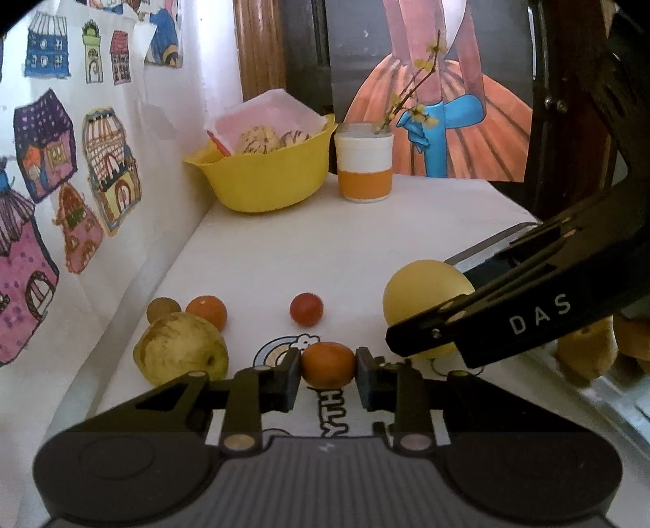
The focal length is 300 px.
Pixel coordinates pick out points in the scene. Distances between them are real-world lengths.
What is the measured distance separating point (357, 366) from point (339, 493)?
0.308 ft

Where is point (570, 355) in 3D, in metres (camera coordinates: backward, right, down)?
(-0.141, 0.154, 0.047)

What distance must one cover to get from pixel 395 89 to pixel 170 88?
54.5cm

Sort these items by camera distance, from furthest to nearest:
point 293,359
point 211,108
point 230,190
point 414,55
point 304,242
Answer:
1. point 414,55
2. point 211,108
3. point 230,190
4. point 304,242
5. point 293,359

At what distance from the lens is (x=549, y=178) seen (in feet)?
2.470

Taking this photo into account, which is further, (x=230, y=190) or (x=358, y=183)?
(x=358, y=183)

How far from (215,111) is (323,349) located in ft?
1.603

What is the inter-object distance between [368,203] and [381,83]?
1.427 ft

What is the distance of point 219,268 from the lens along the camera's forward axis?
0.297m

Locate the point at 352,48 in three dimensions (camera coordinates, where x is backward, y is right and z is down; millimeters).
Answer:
(-557, 58, -553)

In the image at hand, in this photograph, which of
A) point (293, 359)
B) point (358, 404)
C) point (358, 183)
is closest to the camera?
point (293, 359)

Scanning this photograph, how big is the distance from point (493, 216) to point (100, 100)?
467mm

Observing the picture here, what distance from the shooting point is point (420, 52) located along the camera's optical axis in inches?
22.15

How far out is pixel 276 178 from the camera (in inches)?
13.67

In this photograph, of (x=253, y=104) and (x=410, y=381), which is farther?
(x=253, y=104)

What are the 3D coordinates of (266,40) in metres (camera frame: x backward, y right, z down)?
(-0.376, -0.102, -0.402)

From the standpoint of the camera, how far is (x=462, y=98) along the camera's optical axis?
63.0cm

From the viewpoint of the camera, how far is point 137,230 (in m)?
0.238

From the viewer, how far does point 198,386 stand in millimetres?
86

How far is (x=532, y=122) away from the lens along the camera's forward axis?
658 millimetres

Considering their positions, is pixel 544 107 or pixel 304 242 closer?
pixel 304 242

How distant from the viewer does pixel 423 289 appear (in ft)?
0.515

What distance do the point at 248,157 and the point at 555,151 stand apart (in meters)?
0.951
